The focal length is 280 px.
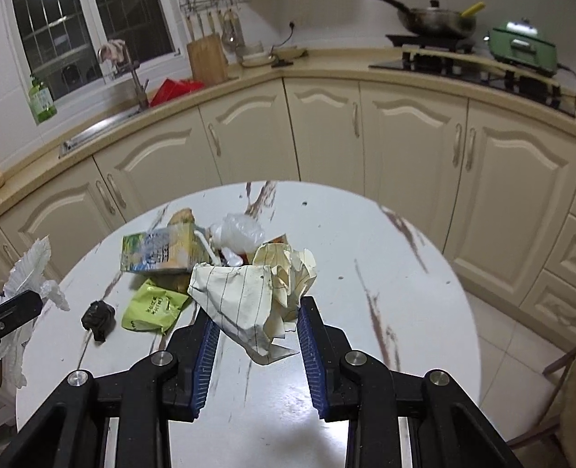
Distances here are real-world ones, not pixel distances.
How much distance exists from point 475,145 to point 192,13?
1.58m

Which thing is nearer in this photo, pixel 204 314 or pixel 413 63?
pixel 204 314

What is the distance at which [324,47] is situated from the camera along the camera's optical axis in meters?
1.51

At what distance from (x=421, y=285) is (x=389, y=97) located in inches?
31.82

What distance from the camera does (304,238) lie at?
1.172 ft

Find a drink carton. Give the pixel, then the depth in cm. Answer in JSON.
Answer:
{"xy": [160, 253], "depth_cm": 28.9}

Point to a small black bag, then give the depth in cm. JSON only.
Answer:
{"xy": [97, 316], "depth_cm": 26.1}

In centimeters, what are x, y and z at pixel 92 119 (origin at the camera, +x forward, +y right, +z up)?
(110.6, -97.4, 59.6)

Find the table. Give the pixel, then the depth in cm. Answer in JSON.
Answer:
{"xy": [418, 305], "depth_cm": 25.4}

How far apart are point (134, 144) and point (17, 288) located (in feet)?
2.90

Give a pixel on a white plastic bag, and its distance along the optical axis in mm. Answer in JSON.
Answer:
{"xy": [236, 230], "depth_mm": 298}

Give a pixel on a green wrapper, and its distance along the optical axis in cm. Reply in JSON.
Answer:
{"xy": [152, 308], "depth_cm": 28.0}

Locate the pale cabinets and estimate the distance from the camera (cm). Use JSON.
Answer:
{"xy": [396, 140], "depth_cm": 94.0}

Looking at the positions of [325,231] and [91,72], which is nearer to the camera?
[325,231]

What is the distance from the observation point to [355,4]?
3.834 ft

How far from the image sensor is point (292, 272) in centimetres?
12.7

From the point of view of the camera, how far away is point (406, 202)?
106.2cm

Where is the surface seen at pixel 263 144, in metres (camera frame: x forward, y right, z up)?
(1.233, -0.104, 0.404)

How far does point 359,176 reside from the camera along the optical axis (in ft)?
3.85

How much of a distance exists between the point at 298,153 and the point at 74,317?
1.25m

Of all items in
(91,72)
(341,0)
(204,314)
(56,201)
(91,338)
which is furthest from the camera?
(341,0)

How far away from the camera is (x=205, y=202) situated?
1.525 feet

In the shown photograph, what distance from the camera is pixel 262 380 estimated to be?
0.725ft
